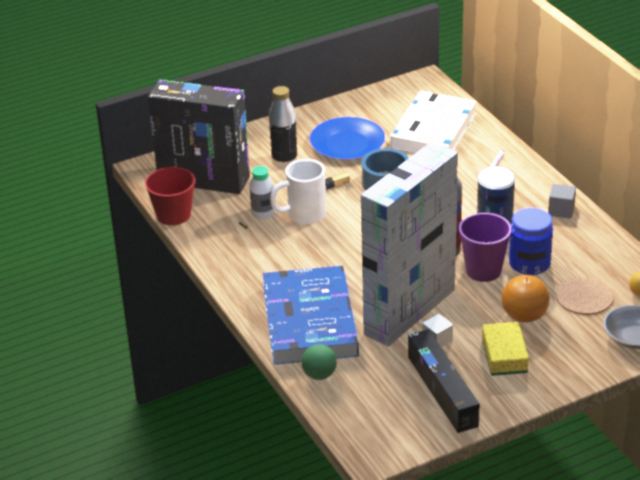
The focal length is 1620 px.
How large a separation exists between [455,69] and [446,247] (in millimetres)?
1944

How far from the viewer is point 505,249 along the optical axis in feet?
9.160

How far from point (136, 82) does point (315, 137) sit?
1.530 metres

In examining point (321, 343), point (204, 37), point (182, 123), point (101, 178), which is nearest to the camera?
point (321, 343)

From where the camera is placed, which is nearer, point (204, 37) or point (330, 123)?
point (330, 123)

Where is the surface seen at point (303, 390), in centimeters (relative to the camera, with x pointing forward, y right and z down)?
(261.7, -2.7, 24.3)

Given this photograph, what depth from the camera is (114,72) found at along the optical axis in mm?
4645

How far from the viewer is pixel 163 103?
2976 millimetres

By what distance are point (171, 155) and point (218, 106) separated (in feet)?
0.527

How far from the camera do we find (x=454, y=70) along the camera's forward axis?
4.593 meters

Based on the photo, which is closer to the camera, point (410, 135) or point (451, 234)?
point (451, 234)

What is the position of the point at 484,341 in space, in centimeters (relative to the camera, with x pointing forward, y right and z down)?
(267.2, 27.1, 16.7)

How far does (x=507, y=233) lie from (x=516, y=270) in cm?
7.4

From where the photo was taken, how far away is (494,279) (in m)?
2.825

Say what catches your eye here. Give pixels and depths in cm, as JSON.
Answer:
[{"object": "cup", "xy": [171, 194], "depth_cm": 302.1}, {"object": "cube", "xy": [440, 329], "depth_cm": 267.1}]

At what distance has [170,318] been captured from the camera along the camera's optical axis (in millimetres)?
3435

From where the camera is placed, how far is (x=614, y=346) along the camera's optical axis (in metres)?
2.677

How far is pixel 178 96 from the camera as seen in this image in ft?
9.754
